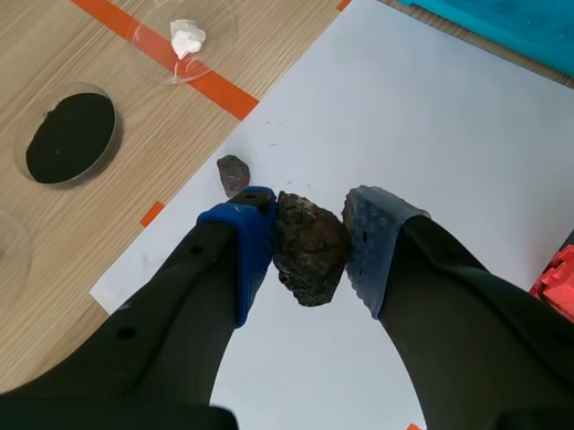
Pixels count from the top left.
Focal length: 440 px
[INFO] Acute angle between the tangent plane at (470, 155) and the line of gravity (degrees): 90°
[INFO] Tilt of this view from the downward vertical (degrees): 21°
